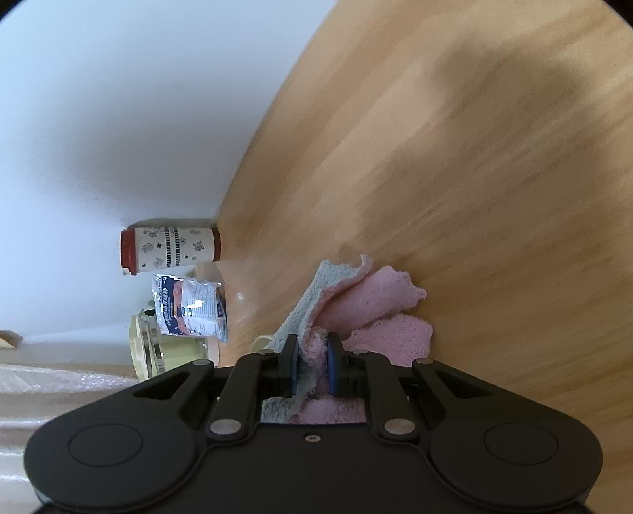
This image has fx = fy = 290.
> Which one's further back, the printed packet at 194,308 or the worktop at 475,178?
The printed packet is further.
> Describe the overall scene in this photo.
A black gripper reaches over a light wooden surface, with a crumpled pink and pale grey-blue cloth at its jaws. Near a white wall stand a patterned container with reddish-brown ends, a shiny printed packet and a clear jar. Some translucent, wrinkled material is visible in the lower left corner.
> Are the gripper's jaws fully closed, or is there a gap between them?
Open, with a gap
> Identify whichever of the spot at 325,191 and the red-lidded patterned cup at 170,245 lies farther from the camera.
The red-lidded patterned cup at 170,245 is farther.
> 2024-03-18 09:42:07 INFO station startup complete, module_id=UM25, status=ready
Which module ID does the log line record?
The log line records the module ID UM25.
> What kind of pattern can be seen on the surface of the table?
Wood grain
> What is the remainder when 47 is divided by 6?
The remainder is 5.
